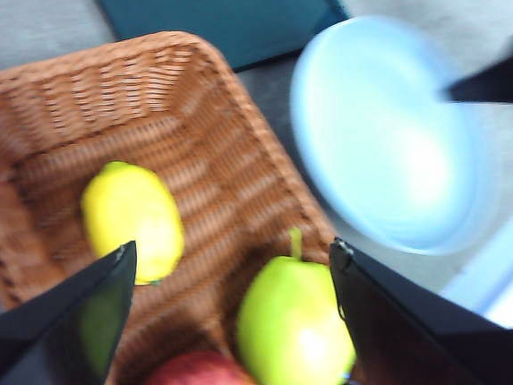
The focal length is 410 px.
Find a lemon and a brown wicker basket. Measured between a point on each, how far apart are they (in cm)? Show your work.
Lemon: at (127, 205), depth ≈ 24.3 cm
Brown wicker basket: at (158, 102), depth ≈ 32.9 cm
Difference in the image plane ≈ 7.6 cm
Depth difference = 32.9 − 24.3 = 8.6 cm
Total distance = √(difference in the image plane² + depth difference²) = √(7.6² + 8.6²) = 11.5 cm
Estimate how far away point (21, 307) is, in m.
0.089
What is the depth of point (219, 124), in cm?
31.4
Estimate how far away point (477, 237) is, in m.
0.428
